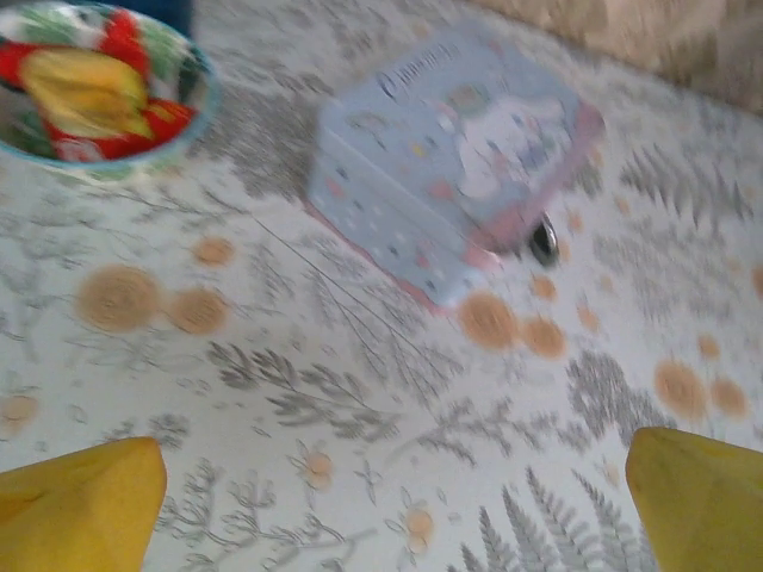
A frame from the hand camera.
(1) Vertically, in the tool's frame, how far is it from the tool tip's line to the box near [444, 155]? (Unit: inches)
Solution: up 1.0
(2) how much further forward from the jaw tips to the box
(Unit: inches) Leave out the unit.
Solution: 7.7
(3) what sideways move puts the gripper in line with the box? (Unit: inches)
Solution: right 1.2
